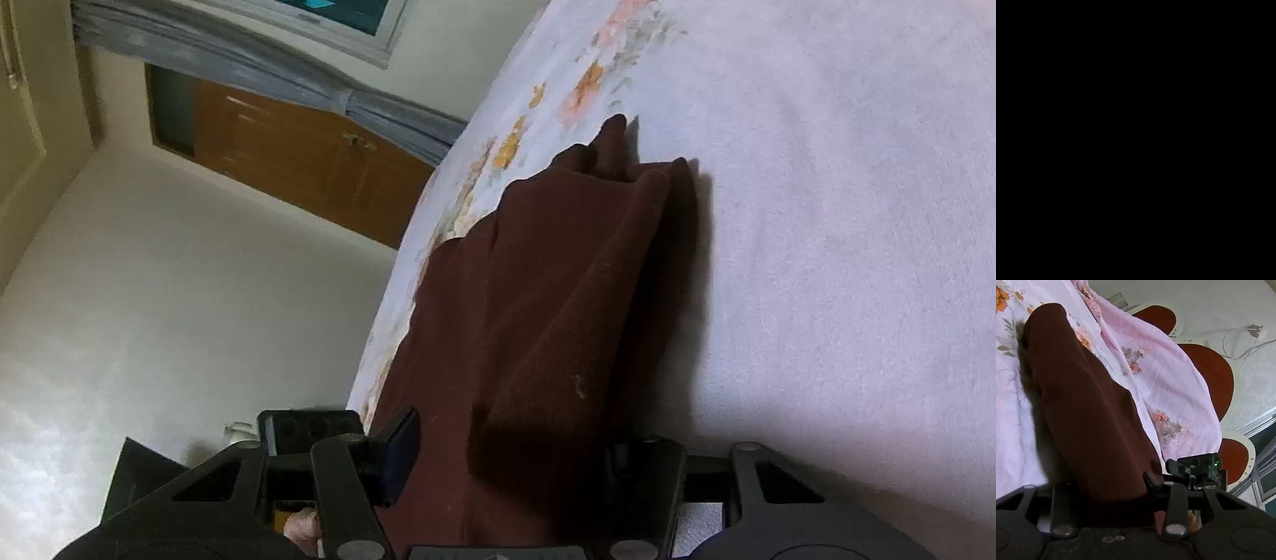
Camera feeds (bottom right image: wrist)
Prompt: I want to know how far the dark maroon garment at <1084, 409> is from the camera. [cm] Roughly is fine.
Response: 10 centimetres

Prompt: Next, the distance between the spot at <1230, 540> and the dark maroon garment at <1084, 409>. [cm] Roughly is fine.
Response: 9 centimetres

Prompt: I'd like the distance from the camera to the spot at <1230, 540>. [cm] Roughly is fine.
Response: 5 centimetres

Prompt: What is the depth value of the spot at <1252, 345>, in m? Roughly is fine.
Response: 1.11 metres

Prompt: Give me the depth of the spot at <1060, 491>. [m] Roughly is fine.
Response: 0.08 metres

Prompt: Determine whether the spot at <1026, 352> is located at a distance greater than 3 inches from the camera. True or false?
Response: true

